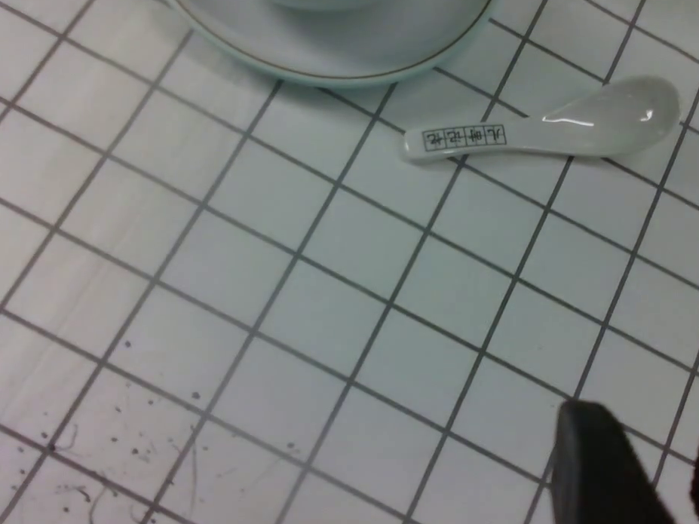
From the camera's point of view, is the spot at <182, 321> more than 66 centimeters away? Nope
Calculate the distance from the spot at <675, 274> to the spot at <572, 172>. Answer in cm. That's roughly 7.2 centimeters.
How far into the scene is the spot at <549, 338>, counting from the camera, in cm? Roughly 31.5 centimeters.
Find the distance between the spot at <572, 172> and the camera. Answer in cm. About 33.9 centimeters from the camera.
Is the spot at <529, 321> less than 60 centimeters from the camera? Yep
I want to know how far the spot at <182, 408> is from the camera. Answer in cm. Maybe 29.5 centimeters.
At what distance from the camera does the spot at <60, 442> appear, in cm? About 28.8 centimeters.
